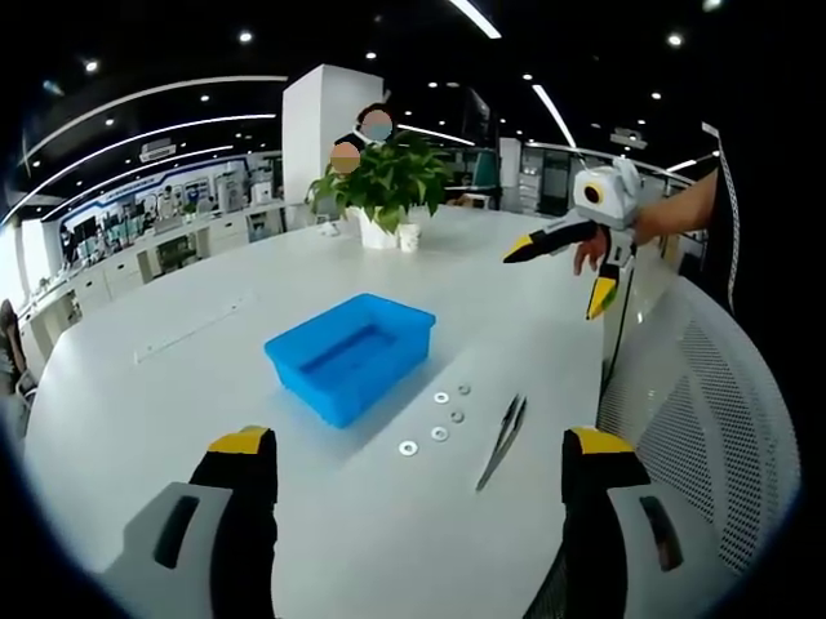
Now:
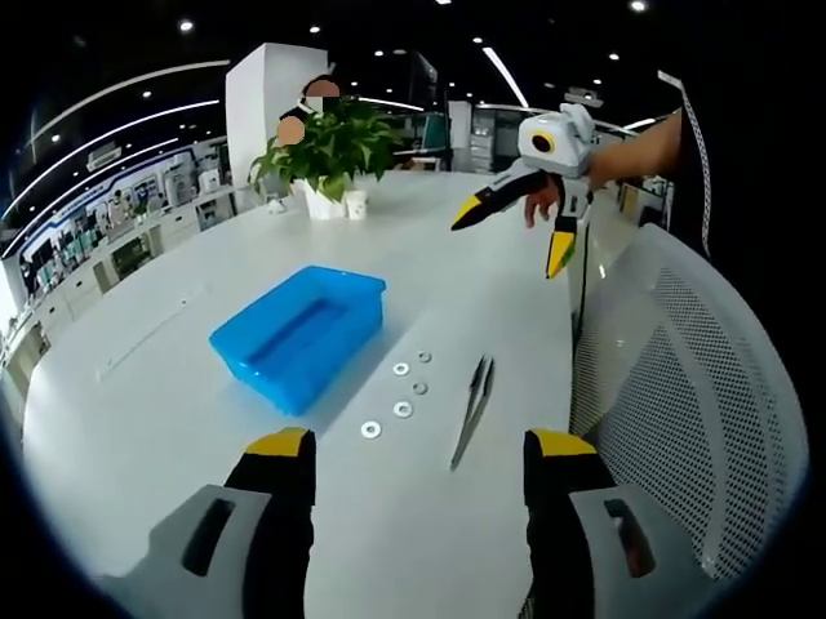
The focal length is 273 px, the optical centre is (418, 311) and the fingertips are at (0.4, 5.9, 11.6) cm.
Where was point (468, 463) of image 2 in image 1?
[494, 486]
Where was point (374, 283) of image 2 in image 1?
[425, 316]
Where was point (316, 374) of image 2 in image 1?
[365, 393]
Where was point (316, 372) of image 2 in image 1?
[365, 391]
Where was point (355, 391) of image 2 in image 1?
[397, 412]
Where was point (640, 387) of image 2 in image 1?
[658, 433]
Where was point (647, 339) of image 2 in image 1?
[669, 389]
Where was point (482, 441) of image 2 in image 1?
[508, 468]
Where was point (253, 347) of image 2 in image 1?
[305, 359]
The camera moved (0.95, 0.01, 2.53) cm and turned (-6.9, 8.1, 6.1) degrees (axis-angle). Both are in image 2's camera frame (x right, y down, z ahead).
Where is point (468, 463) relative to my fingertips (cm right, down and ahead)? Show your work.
In image 1: (494, 486)
Lens distortion: too large to triangulate
Depth by eye ≈ 17.6 cm
Right of the camera ≈ 3.7 cm
Down from the camera ≈ 11.2 cm
Offset = (right, down, depth) - fingertips = (3.7, 11.2, 17.6) - (0.4, 5.9, 11.6) = (3.3, 5.3, 6.0) cm
Is that point where the fingertips would close? no
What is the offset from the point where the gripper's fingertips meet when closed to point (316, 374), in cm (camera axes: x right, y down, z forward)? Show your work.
In image 1: (365, 393)
Lens distortion: too large to triangulate
Depth by eye ≈ 21.8 cm
Right of the camera ≈ -8.7 cm
Down from the camera ≈ 5.4 cm
Offset = (right, down, depth) - fingertips = (-8.7, 5.4, 21.8) - (0.4, 5.9, 11.6) = (-9.1, -0.5, 10.2) cm
Is that point where the fingertips would close? no
